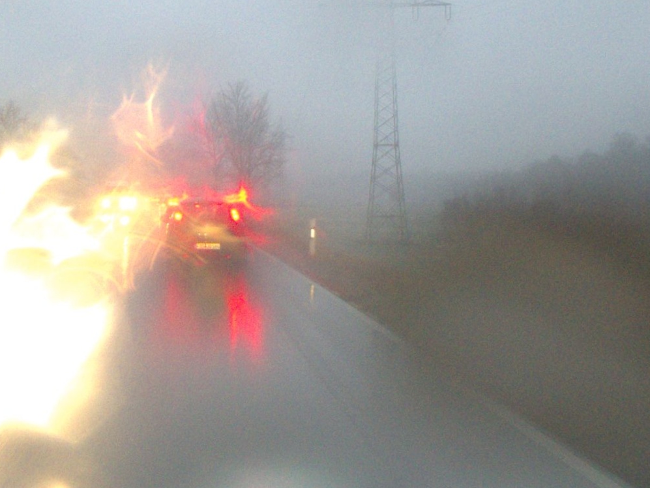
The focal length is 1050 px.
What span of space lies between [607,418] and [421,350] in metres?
3.36

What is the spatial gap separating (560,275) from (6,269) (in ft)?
28.4

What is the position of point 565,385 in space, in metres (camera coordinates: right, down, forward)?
(1.95, 1.09, 8.92)

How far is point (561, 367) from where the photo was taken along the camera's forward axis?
32.6ft

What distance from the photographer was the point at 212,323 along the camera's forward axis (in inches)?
803

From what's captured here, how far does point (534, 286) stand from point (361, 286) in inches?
111

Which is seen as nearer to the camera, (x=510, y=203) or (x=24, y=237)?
(x=24, y=237)

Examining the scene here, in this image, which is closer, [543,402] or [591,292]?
[543,402]

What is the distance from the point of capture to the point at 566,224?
1670 centimetres

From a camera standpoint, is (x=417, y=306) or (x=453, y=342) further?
(x=417, y=306)

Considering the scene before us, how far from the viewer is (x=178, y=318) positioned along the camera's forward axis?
20.4m

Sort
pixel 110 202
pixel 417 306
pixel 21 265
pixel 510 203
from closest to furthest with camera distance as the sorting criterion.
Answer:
pixel 417 306 < pixel 21 265 < pixel 510 203 < pixel 110 202

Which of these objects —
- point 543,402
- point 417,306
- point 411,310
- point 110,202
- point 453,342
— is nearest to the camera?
point 543,402

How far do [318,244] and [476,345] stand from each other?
14042 millimetres

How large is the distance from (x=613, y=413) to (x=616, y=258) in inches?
265

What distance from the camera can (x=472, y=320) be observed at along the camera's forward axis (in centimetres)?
1328

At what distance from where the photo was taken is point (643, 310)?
1395 centimetres

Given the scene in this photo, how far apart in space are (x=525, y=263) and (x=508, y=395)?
10.2m

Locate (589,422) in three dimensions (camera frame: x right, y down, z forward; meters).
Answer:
(1.88, 1.21, 7.82)

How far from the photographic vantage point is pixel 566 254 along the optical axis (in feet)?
53.7

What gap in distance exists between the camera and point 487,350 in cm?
1066

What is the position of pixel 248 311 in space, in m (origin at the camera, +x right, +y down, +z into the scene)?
(-1.49, 1.25, 20.43)

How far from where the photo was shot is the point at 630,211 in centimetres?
1466
